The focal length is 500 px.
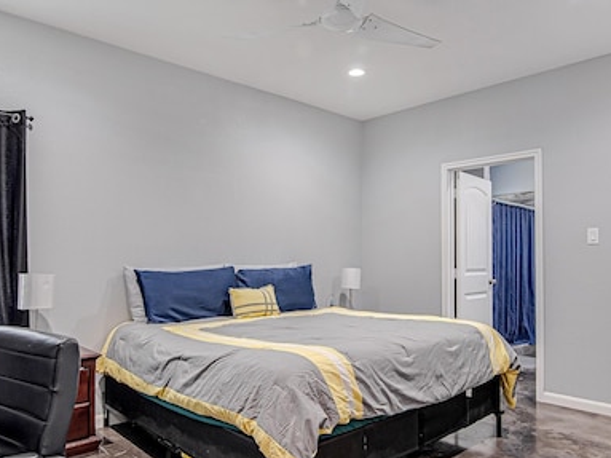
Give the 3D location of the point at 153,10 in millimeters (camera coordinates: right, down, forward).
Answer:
(-957, -1378, 3267)

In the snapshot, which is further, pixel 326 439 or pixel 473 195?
pixel 473 195

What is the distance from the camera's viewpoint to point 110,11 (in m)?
3.29

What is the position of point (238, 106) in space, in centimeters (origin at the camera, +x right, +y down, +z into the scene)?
(-60, -110, 461)

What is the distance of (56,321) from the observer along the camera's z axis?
3.43m

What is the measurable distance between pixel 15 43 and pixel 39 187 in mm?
936

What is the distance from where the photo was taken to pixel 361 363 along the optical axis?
243 cm

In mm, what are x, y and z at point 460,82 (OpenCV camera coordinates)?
(1379, -1300, 4532)

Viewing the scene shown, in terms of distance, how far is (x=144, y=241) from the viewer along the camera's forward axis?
3905 millimetres

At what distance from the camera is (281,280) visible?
4.39m

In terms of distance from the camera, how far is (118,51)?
384 centimetres

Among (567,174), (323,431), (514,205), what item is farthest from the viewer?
(514,205)

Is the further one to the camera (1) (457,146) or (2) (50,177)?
(1) (457,146)

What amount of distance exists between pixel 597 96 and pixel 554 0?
1211 mm

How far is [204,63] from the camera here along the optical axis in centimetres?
413

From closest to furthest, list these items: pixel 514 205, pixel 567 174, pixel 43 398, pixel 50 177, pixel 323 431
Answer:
pixel 43 398
pixel 323 431
pixel 50 177
pixel 567 174
pixel 514 205

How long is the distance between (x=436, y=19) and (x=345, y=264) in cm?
281

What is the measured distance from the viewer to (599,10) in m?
3.22

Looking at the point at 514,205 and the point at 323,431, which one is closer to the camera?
the point at 323,431

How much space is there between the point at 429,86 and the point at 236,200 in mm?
2044

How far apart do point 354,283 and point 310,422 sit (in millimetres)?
3127

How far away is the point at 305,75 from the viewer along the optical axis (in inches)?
173

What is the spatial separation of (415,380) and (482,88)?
310 cm
